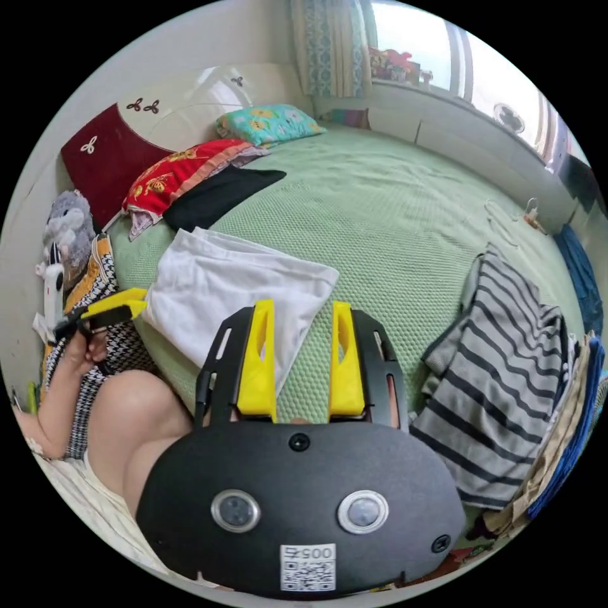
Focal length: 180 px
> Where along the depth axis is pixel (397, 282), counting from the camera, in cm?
Pixel (397, 282) sits about 21.5 cm away.
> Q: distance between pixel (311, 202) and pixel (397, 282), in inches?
It comes to 8.4 in.
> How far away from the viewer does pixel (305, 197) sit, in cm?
Roughly 31.1 cm from the viewpoint.
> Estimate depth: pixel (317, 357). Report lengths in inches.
It's roughly 7.2 in from the lens.
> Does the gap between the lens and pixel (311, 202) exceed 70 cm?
no
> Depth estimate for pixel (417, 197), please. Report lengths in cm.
Somewhere near 30.8 cm.
